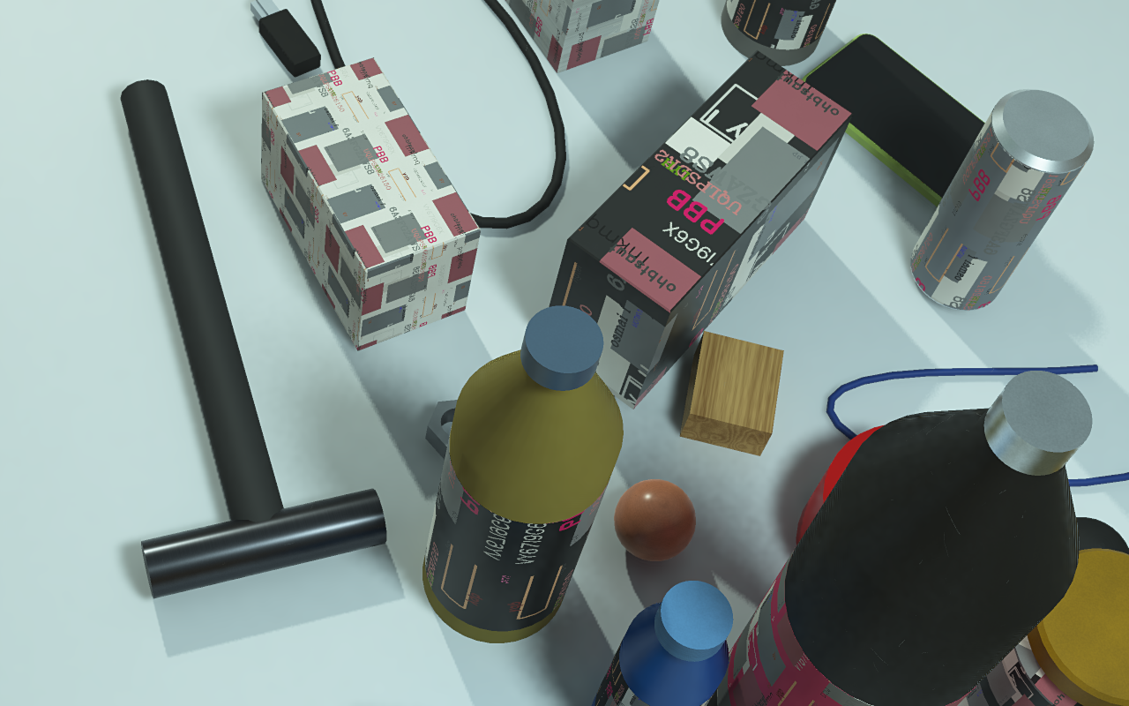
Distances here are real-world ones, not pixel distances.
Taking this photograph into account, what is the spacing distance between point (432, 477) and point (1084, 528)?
1.052 ft

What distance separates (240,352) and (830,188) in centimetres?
35.1

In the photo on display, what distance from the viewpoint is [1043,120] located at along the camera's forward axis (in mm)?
859

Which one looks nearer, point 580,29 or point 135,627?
point 135,627

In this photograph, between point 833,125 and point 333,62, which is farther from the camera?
point 333,62

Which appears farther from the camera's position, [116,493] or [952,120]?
[952,120]

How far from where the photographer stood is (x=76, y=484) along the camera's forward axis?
32.31 inches

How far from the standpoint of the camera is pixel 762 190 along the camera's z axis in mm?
859

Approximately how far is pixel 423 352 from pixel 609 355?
3.82 inches

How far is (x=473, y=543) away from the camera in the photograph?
2.406 feet

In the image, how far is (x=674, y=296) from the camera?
0.82m

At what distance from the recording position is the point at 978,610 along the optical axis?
58.7 cm

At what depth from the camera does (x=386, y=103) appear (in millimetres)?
876

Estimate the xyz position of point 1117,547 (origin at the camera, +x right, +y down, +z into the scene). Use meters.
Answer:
(0.269, 0.095, 0.838)

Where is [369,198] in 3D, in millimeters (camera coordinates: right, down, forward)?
(-96, -76, 844)

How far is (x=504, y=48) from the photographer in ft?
3.30

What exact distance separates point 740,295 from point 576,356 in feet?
1.02

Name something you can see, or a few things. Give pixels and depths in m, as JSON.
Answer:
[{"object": "ball", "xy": [654, 520], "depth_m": 0.817}, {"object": "box", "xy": [367, 202], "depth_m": 0.842}]
